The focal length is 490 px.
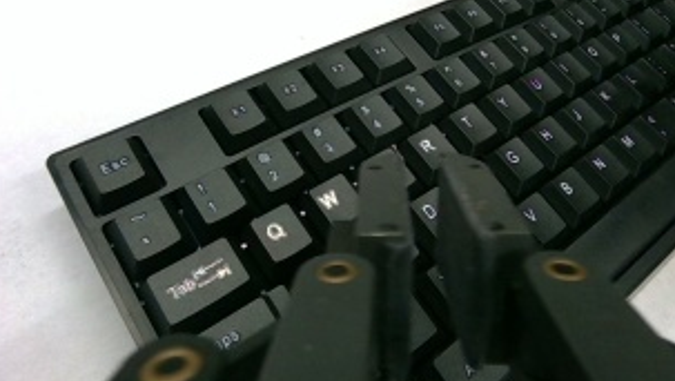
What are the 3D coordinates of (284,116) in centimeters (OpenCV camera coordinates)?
(-1.6, -2.3, 15.4)

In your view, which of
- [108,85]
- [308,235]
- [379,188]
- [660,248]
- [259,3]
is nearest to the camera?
[379,188]

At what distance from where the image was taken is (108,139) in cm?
14.3

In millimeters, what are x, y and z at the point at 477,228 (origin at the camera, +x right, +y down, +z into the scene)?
(23, 6, 78)

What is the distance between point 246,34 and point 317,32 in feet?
0.097

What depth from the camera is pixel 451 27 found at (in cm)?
18.2

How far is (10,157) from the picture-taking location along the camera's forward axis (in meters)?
0.160

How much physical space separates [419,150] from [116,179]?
0.089 m

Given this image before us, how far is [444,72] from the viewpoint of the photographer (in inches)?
6.75

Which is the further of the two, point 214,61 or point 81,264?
point 214,61

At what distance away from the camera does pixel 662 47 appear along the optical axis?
0.653 ft

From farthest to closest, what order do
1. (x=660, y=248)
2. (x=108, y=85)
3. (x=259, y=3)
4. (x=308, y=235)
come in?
(x=259, y=3) → (x=108, y=85) → (x=660, y=248) → (x=308, y=235)

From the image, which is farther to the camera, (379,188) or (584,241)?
(584,241)

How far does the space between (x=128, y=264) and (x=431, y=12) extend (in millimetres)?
143

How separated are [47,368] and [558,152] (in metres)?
0.164

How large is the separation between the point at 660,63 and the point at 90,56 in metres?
0.230

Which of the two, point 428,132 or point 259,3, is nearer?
point 428,132

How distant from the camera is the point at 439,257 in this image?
0.352ft

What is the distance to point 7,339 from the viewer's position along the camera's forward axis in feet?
0.443

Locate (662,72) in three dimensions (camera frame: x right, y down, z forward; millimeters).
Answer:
(139, -50, 191)

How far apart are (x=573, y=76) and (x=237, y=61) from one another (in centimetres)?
13.3

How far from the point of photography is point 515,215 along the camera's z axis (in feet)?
0.265

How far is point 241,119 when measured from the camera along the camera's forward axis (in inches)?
5.91
